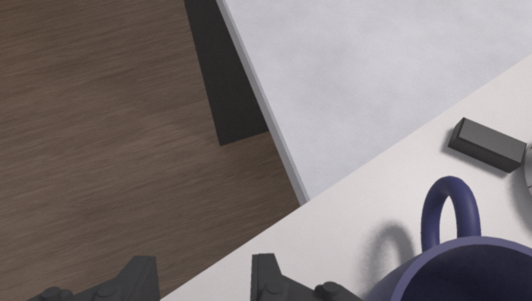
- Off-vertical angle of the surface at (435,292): 90°
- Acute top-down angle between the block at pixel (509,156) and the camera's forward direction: 62°
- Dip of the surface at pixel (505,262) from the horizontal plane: 89°
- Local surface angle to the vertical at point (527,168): 1°
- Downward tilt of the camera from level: 65°
